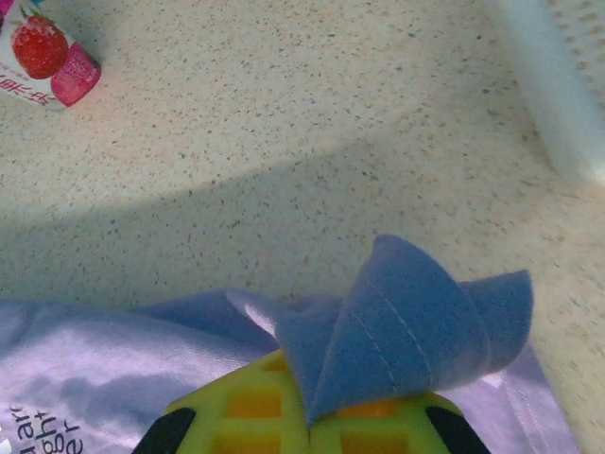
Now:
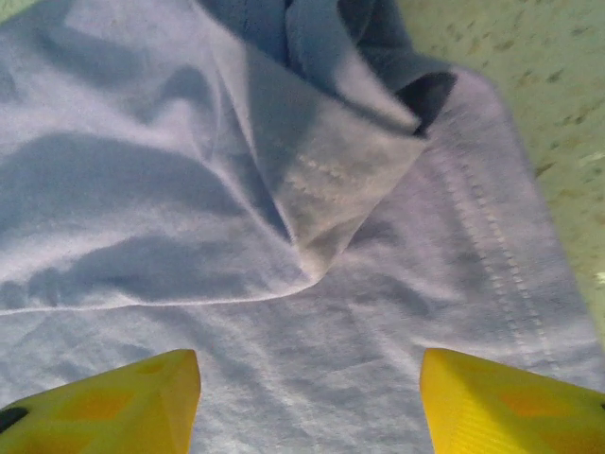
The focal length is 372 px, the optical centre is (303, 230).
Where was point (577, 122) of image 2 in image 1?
out of view
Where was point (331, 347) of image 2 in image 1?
out of view
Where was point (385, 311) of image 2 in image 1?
out of view
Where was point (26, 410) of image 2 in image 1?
on the gripper
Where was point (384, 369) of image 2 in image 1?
out of view
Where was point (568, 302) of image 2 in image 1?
out of view
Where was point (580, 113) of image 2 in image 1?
out of view
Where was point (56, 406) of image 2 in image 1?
on the gripper
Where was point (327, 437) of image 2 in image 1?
out of view
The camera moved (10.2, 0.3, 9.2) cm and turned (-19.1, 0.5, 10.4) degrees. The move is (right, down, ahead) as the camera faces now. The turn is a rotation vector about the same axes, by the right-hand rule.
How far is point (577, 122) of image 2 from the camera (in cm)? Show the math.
Same point in image 1: out of view, so can't triangulate
Depth ≈ 10.5 cm
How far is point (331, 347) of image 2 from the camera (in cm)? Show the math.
Same point in image 1: out of view, so can't triangulate
Depth ≈ 13.6 cm
